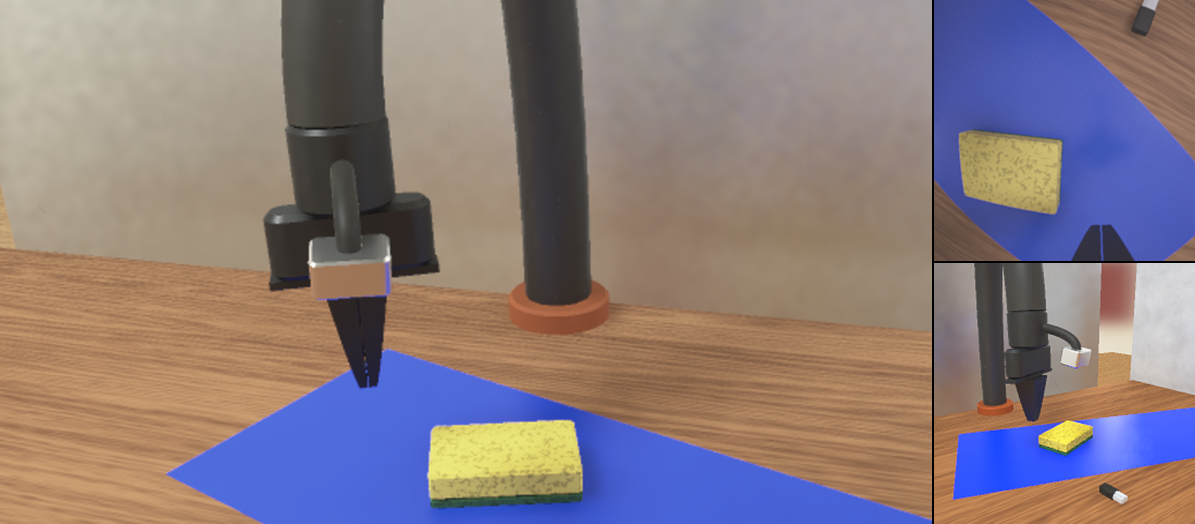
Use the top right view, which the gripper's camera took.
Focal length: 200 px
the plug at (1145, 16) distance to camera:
134 mm
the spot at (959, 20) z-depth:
178 mm
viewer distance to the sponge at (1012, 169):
159 mm
